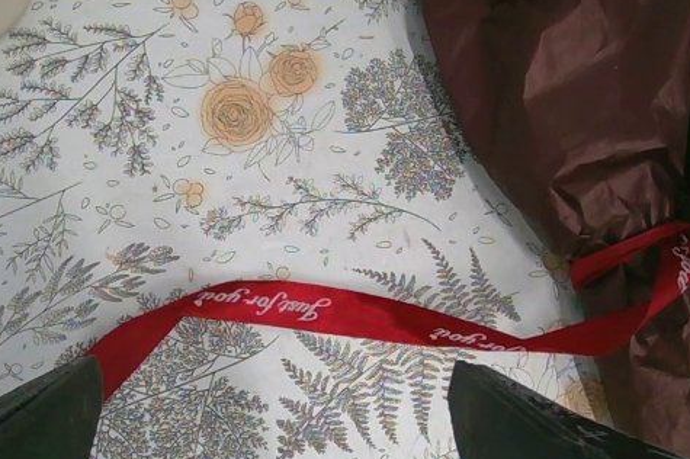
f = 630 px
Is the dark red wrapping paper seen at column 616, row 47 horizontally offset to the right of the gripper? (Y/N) Y.
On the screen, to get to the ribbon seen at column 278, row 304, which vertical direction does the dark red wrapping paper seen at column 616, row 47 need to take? Down.
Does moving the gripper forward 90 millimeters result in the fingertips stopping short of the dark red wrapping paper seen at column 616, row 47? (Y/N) Y.
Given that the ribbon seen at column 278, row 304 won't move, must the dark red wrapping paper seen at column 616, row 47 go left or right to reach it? Left.
